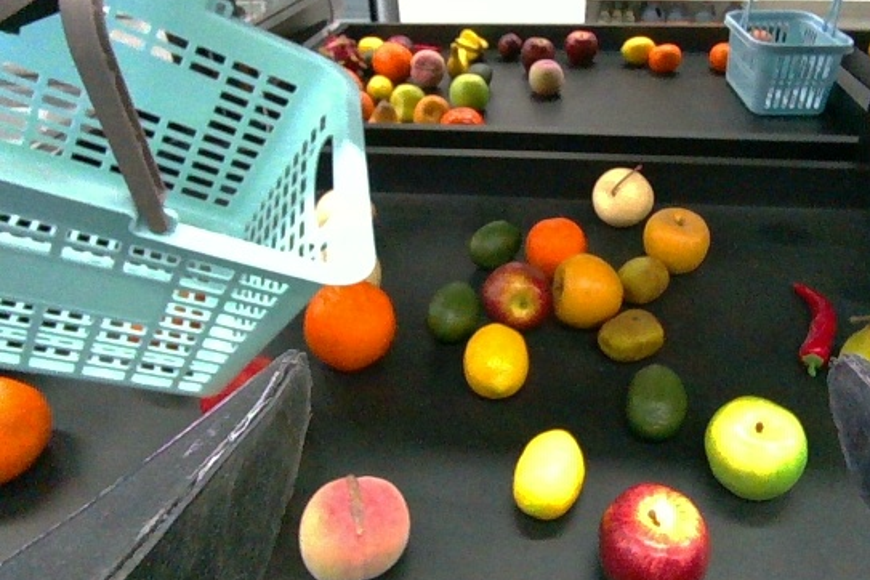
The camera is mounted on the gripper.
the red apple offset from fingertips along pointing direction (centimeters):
21
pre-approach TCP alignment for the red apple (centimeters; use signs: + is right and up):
+9, -35
